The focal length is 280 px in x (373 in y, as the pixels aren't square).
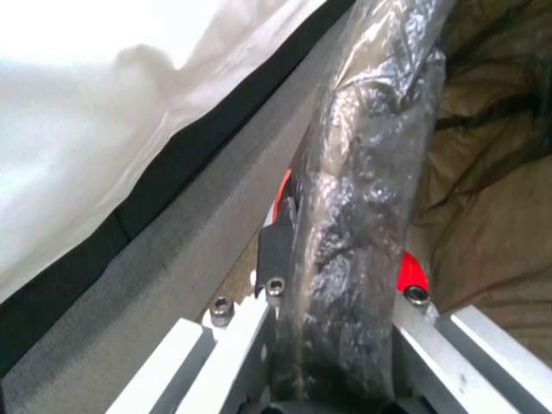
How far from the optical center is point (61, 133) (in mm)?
133

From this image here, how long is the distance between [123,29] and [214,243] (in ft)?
0.89

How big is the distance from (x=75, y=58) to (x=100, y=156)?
0.135 feet

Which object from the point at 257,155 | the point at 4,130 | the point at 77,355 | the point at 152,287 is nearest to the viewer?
the point at 4,130

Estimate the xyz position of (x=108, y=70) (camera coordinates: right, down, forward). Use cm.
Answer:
(-8.8, -5.6, 14.6)

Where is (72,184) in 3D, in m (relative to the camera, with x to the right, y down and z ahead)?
(-0.108, -0.010, 0.146)

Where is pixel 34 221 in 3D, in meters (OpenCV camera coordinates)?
(-0.118, 0.004, 0.135)

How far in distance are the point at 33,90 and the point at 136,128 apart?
0.197 feet

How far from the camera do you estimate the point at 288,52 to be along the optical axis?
1.490 feet

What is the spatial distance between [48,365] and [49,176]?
0.632 ft

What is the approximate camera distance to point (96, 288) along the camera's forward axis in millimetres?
284

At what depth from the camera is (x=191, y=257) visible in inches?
14.13

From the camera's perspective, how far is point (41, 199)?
134 mm

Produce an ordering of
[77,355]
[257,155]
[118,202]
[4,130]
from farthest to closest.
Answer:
1. [257,155]
2. [77,355]
3. [118,202]
4. [4,130]

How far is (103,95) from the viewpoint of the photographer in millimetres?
147

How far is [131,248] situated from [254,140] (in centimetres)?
20.4

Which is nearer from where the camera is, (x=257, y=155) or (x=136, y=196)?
(x=136, y=196)

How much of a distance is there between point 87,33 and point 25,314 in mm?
199

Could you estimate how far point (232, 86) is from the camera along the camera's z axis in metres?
0.28

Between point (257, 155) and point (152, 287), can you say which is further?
point (257, 155)

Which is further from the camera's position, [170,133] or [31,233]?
[170,133]

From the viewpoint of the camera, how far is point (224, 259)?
0.46 meters

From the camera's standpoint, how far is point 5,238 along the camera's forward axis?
0.13 meters
